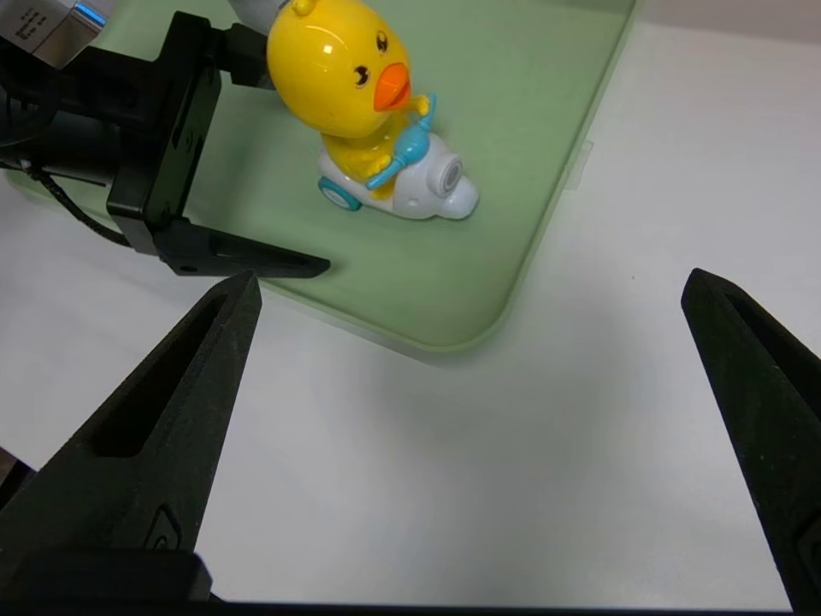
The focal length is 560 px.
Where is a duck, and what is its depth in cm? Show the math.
Pixel: (335, 50)
Edges: (298, 118), (396, 34)
Size in pixels = sqrt((396 - 298)**2 + (118 - 34)**2) = 129 px
Physical size ~ 5.4 cm
Distance from the camera = focal length * physical size / size in pixels = 560 * 5.4 / 129 = 23.4 cm
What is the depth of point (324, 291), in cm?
30.0
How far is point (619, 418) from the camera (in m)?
0.244
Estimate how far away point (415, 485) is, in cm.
25.6
